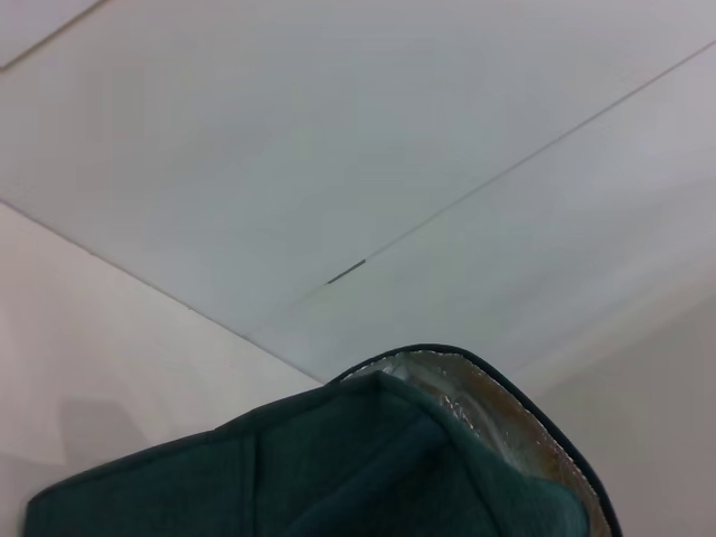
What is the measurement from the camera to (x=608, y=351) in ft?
5.152

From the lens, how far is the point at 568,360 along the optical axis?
145.5 centimetres

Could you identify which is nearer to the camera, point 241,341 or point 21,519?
point 21,519

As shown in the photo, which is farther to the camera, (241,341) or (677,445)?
(677,445)

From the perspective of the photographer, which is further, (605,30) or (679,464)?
(679,464)

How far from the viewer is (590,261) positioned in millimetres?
970

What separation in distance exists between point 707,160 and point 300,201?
58.6cm

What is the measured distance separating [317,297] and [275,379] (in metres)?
0.102

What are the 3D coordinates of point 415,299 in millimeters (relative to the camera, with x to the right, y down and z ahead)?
(76, 31, 796)

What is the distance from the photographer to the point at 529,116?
58.9 centimetres

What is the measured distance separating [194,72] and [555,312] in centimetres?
84.9

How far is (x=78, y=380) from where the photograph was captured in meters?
0.382

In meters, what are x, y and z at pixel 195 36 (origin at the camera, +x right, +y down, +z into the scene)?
(-0.084, -0.128, 0.371)

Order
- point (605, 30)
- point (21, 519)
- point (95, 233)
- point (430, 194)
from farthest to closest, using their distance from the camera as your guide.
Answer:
point (430, 194), point (605, 30), point (95, 233), point (21, 519)

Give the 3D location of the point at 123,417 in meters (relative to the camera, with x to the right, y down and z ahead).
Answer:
(-0.133, 0.086, 0.404)

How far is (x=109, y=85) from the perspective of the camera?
372 mm

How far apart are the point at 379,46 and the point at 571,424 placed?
1362 mm

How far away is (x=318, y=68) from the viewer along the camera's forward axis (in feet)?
1.415

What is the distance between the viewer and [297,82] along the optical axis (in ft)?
1.416

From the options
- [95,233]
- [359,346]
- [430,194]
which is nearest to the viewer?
[95,233]

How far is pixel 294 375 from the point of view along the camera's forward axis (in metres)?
0.780

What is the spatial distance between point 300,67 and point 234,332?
31.2 centimetres

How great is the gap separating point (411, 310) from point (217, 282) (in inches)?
12.15
